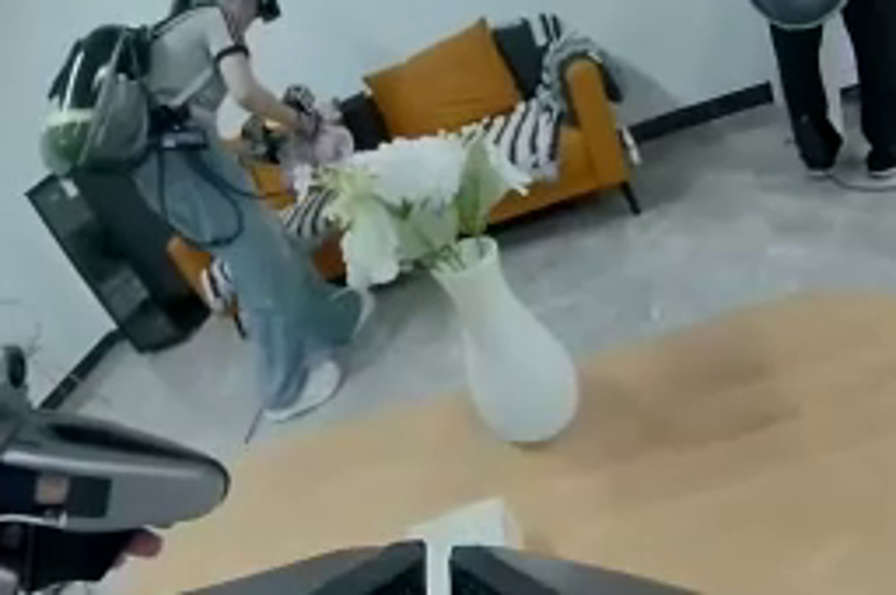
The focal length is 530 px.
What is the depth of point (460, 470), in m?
0.509
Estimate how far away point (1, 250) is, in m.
2.329
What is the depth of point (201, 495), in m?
0.226
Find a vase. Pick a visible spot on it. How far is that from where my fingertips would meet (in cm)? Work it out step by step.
Where the fingertips would meet: pixel (415, 531), depth ≈ 10.7 cm
Vase: pixel (512, 355), depth ≈ 44.9 cm
Ahead = object depth - fingertip depth = 44.9 - 10.7 = 34.2 cm
Right of the fingertips ≈ 6.2 cm
Down from the fingertips ≈ 0.9 cm
Total distance = √(ahead² + right² + down²) = √(34.2² + 6.2² + 0.9²) = 34.8 cm
